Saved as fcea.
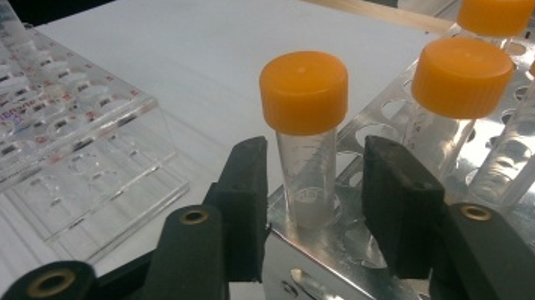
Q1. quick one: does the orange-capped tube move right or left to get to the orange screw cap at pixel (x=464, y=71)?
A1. right

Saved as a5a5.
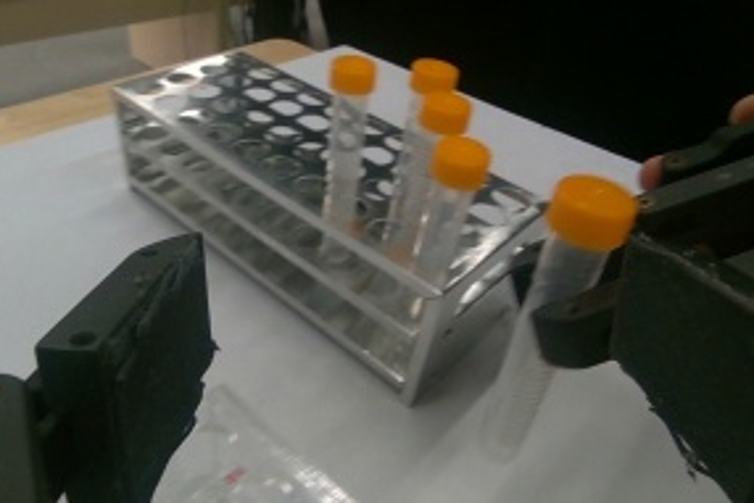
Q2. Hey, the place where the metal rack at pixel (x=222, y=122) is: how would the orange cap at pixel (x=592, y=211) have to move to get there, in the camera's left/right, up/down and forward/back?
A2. 5.2 inches left; 2.6 inches up; 6.9 inches forward

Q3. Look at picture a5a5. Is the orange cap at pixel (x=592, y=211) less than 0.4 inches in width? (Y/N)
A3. N

